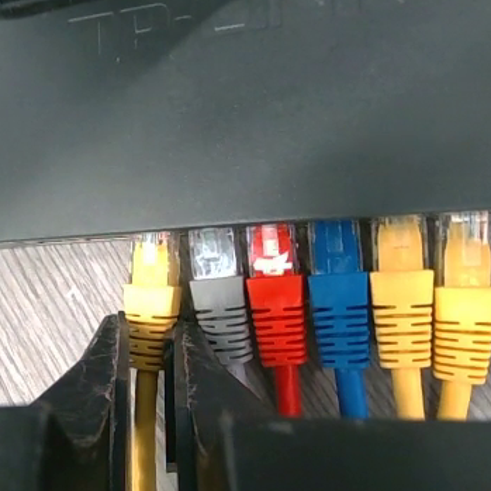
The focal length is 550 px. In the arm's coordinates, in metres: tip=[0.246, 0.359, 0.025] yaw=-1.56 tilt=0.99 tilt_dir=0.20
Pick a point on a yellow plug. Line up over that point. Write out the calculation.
Yellow plug: at (152, 287)
Going straight down, the gripper lands at: (157, 331)
Error right in the image: about 0.003 m
Error up in the image: about 0.011 m
Image right, in the arm's axes = (cos(yaw), sin(yaw)) = (cos(-1.56), sin(-1.56)) = (0.011, -1.000)
Image up, in the arm's axes = (-sin(yaw), cos(yaw)) = (1.000, 0.011)
Move = error right * image right + error up * image up = 0.003 * (0.011, -1.000) + 0.011 * (1.000, 0.011) = (0.011, -0.003) m
Goal = tip + move = (0.246, 0.359) + (0.011, -0.003) = (0.257, 0.356) m
Length of the move = sqrt(0.011^2 + (-0.003)^2) = 0.011 m
Lined up already (within 0.02 m)? 0.011 < 0.02, so yes
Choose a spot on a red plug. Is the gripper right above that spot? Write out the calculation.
Red plug: at (273, 297)
Going straight down, the gripper lands at: (157, 331)
Error right in the image: about 0.032 m
Error up in the image: about 0.009 m
Image right, in the arm's axes = (cos(yaw), sin(yaw)) = (cos(-1.56), sin(-1.56)) = (0.011, -1.000)
Image up, in the arm's axes = (-sin(yaw), cos(yaw)) = (1.000, 0.011)
Move = error right * image right + error up * image up = 0.032 * (0.011, -1.000) + 0.009 * (1.000, 0.011) = (0.009, -0.032) m
Goal = tip + move = (0.246, 0.359) + (0.009, -0.032) = (0.255, 0.327) m
Length of the move = sqrt(0.009^2 + (-0.032)^2) = 0.033 m
Lined up (within 0.02 m)? 0.033 >= 0.02, so no
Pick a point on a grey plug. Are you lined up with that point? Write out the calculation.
Grey plug: at (215, 287)
Going straight down, the gripper lands at: (157, 331)
Error right in the image: about 0.018 m
Error up in the image: about 0.011 m
Image right, in the arm's axes = (cos(yaw), sin(yaw)) = (cos(-1.56), sin(-1.56)) = (0.011, -1.000)
Image up, in the arm's axes = (-sin(yaw), cos(yaw)) = (1.000, 0.011)
Move = error right * image right + error up * image up = 0.018 * (0.011, -1.000) + 0.011 * (1.000, 0.011) = (0.011, -0.018) m
Goal = tip + move = (0.246, 0.359) + (0.011, -0.018) = (0.257, 0.341) m
Length of the move = sqrt(0.011^2 + (-0.018)^2) = 0.021 m
Lined up (within 0.02 m)? 0.021 >= 0.02, so no
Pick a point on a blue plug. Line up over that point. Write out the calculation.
Blue plug: at (341, 297)
Going straight down, the gripper lands at: (157, 331)
Error right in the image: about 0.047 m
Error up in the image: about 0.008 m
Image right, in the arm's axes = (cos(yaw), sin(yaw)) = (cos(-1.56), sin(-1.56)) = (0.011, -1.000)
Image up, in the arm's axes = (-sin(yaw), cos(yaw)) = (1.000, 0.011)
Move = error right * image right + error up * image up = 0.047 * (0.011, -1.000) + 0.008 * (1.000, 0.011) = (0.009, -0.047) m
Goal = tip + move = (0.246, 0.359) + (0.009, -0.047) = (0.255, 0.312) m
Length of the move = sqrt(0.009^2 + (-0.047)^2) = 0.048 m
Lined up already (within 0.02 m)? 0.048 >= 0.02, so no
